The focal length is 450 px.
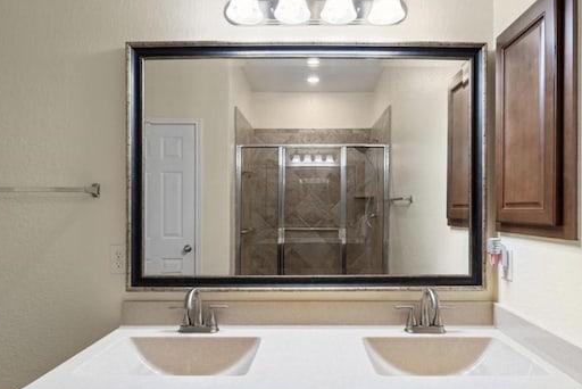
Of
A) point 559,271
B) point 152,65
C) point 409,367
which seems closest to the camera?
point 559,271

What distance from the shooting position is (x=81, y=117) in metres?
1.66

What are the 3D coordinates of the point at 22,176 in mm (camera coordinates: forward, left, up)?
(1663, 961, 62)

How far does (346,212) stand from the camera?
5.21 ft

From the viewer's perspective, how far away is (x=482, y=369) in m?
1.37

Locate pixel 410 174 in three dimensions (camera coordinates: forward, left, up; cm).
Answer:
(161, -43, 7)

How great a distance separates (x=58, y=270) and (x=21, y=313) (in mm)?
206

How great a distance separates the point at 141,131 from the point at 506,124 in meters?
1.25

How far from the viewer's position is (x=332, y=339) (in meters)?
1.43

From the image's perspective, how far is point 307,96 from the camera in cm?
163

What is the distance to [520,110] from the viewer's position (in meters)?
1.35

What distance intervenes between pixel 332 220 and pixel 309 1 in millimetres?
788

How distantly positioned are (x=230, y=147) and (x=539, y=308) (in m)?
1.13

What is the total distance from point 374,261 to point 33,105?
1341 mm

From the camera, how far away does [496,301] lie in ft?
5.17

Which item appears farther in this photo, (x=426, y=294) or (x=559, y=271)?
(x=426, y=294)

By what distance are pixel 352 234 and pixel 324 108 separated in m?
0.46

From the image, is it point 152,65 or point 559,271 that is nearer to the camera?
point 559,271

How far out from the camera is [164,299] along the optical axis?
1.64 m

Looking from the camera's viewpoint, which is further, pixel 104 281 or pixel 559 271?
pixel 104 281

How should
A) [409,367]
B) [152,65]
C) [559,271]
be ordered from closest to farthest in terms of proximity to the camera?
[559,271] → [409,367] → [152,65]

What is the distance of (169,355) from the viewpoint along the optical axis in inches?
57.8

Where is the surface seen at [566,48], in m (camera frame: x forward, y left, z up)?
(1.13, -0.70, 0.37)
